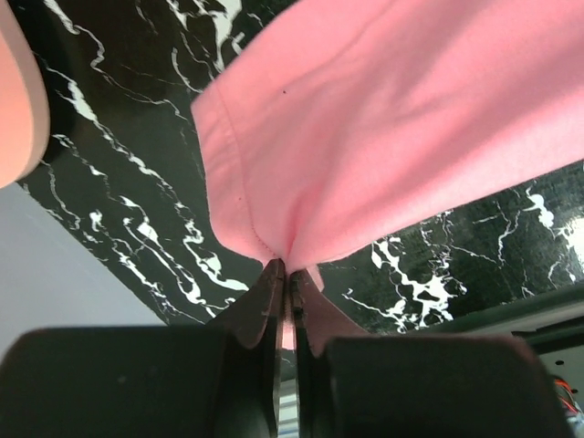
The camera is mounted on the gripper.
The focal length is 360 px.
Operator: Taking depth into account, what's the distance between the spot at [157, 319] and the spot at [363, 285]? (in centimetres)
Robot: The distance is about 21.7cm.
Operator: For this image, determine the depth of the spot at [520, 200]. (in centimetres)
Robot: It's roughly 23.1cm from the lens.
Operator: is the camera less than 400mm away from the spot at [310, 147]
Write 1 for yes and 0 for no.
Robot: 1
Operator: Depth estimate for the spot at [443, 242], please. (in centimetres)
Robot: Roughly 25.8cm from the viewpoint.
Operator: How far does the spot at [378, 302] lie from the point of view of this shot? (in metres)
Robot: About 0.299m.
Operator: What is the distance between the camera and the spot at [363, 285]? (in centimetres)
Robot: It's roughly 29.2cm from the lens.
